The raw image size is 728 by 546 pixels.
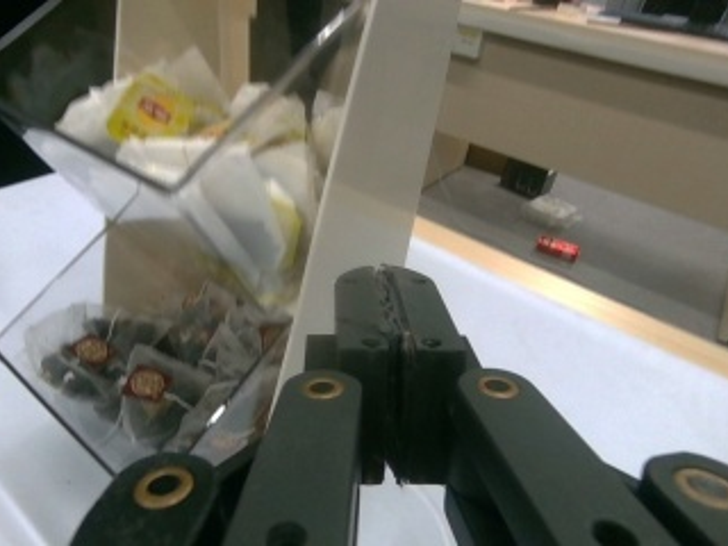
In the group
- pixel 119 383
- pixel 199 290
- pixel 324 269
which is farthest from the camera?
pixel 199 290

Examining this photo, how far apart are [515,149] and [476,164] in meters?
0.637

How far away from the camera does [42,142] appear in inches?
6.87

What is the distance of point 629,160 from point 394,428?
61.26 inches

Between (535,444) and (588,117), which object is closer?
(535,444)

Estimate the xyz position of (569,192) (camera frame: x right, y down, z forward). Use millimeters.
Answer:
(874, -345, 2162)

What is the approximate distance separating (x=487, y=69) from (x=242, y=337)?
1.459 metres

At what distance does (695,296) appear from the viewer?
166.0 centimetres

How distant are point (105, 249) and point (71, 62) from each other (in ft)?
0.315

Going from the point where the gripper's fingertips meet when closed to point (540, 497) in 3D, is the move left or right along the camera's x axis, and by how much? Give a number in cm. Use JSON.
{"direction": "right", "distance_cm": 1.6}

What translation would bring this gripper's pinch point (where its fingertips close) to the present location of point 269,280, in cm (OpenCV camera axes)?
(-4.0, -0.5, 8.5)

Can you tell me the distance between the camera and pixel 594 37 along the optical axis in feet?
4.295

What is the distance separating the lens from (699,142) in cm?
131.6

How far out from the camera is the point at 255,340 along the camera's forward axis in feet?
0.842

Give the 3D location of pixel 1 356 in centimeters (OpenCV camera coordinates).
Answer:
(-17.5, 4.0, 22.6)

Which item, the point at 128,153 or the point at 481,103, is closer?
the point at 128,153

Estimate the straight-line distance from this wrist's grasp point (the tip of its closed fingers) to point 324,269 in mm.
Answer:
94

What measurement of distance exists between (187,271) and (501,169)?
80.33 inches

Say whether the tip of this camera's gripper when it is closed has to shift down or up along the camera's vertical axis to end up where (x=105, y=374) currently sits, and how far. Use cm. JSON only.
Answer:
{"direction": "down", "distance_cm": 4.2}

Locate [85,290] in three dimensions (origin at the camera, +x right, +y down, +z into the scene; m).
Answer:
(-0.151, 0.009, 0.258)

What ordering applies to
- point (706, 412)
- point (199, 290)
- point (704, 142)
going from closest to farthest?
point (199, 290), point (706, 412), point (704, 142)

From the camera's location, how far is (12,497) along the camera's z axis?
248 mm

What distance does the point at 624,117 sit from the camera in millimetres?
1372

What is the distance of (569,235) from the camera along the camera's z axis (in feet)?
6.123

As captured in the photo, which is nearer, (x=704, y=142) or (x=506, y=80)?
(x=704, y=142)

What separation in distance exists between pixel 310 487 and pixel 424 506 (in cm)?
25.5

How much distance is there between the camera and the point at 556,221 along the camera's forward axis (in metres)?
1.887
